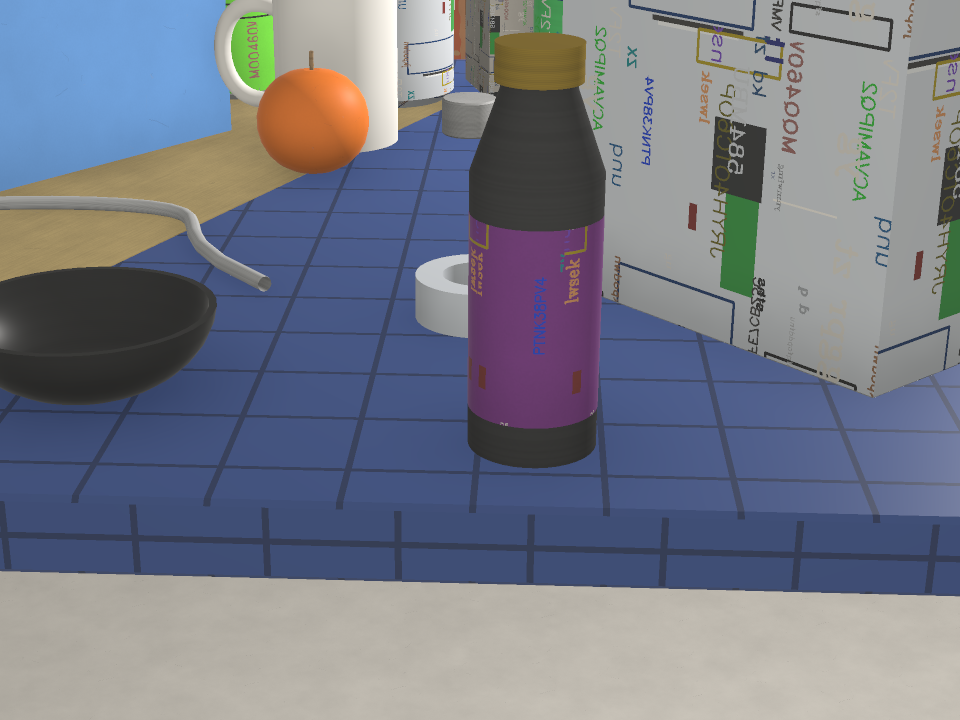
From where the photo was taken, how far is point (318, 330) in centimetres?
69.7

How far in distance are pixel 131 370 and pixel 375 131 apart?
15.97 inches

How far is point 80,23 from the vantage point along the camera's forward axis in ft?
2.97

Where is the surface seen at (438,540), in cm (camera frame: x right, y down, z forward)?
(-1.4, 6.0, 55.0)

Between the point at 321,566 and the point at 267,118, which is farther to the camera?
the point at 267,118

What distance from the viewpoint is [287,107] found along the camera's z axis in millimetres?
893

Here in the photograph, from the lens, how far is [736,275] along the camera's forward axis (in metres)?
0.67

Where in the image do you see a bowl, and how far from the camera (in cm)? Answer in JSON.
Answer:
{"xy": [99, 324], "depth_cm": 67.1}

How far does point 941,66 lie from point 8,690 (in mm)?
1514

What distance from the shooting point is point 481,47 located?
1108 mm

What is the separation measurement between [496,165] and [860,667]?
1502 mm

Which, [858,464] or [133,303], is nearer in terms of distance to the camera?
[858,464]

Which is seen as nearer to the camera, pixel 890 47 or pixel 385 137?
pixel 890 47

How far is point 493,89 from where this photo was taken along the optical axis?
1098 millimetres

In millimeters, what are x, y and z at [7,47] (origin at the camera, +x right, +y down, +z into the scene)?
(-248, -164, 870)

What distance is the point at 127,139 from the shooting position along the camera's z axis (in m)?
0.95

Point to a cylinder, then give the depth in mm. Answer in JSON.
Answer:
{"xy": [466, 114], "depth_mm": 997}

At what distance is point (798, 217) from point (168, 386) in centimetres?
25.1

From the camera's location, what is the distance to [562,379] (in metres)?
0.56
